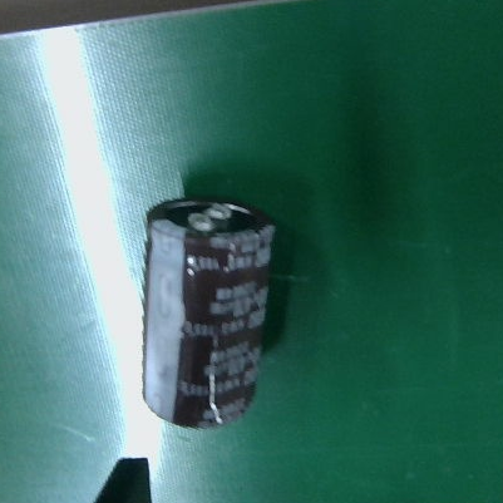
Prompt: Quick one: is the capacitor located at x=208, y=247 leftward of the tool tip? (Y/N)
Response: Y

